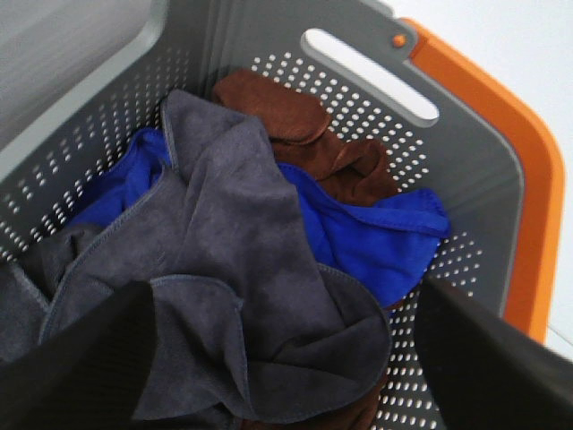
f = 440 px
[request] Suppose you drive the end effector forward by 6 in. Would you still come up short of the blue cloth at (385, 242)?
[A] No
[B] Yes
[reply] B
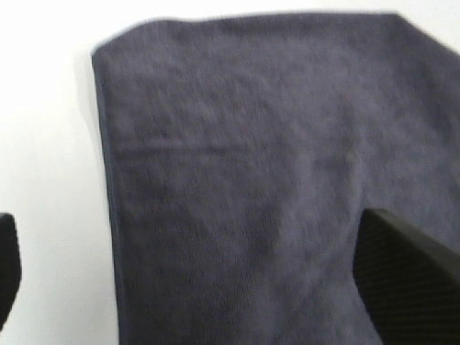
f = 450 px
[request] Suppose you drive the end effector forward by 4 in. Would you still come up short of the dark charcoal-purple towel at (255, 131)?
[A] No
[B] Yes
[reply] B
